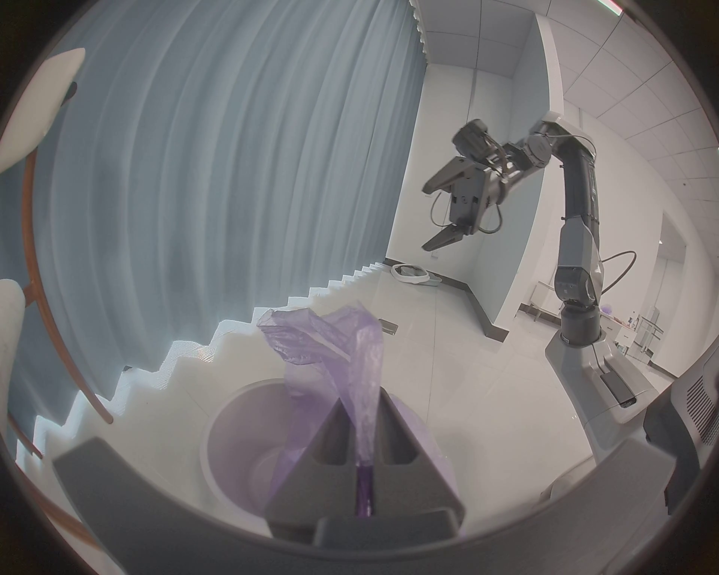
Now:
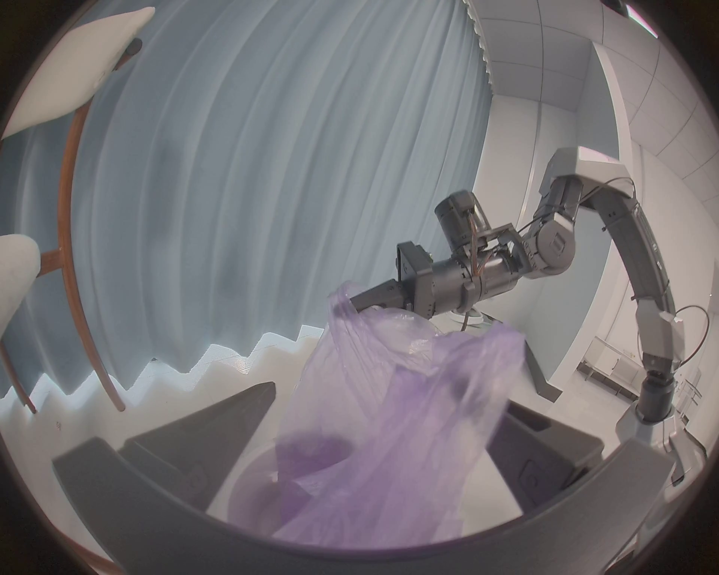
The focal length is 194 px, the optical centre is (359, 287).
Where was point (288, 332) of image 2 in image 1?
[242, 315]
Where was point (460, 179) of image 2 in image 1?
[392, 147]
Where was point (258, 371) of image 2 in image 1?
[221, 357]
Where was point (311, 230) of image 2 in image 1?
[245, 215]
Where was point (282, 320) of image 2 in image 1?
[234, 303]
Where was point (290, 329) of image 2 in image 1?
[243, 311]
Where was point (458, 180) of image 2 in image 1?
[391, 149]
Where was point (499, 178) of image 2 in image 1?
[434, 144]
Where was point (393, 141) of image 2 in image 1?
[317, 120]
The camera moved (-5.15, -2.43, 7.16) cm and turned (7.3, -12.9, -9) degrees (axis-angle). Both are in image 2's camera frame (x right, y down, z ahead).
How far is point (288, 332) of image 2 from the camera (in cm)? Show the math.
Match in image 1: (242, 315)
Lens distortion: too large to triangulate
Depth ≈ 72.1 cm
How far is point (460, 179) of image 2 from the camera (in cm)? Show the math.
Match in image 1: (392, 147)
Lens distortion: too large to triangulate
Depth ≈ 133.6 cm
